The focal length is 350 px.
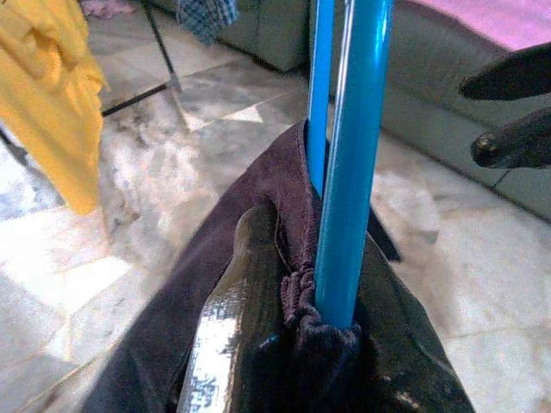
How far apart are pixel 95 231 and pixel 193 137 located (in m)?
0.416

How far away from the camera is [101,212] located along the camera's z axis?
2.991 feet

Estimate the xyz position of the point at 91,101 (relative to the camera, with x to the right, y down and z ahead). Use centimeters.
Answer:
(-33.7, -18.7, 62.2)

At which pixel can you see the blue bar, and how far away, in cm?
(353, 155), 5.6 cm

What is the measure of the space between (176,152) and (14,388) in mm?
680

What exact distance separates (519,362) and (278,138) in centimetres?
89.9

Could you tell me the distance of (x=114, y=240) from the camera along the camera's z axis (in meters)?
0.863

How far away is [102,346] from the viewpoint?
0.708 metres

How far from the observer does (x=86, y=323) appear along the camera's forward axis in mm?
736

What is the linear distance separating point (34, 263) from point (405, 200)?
98.3 centimetres

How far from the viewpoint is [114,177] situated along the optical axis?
985 millimetres

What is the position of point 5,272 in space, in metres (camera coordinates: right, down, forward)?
(-0.629, 0.155, 0.793)

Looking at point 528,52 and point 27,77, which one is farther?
point 27,77

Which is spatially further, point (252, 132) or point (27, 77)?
point (252, 132)

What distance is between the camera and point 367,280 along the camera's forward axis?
0.064m

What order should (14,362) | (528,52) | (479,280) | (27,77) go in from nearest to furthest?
(528,52), (27,77), (14,362), (479,280)

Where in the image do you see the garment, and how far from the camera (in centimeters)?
(277, 172), 10.8 centimeters

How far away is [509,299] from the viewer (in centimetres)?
84.2

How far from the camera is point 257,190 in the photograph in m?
0.117
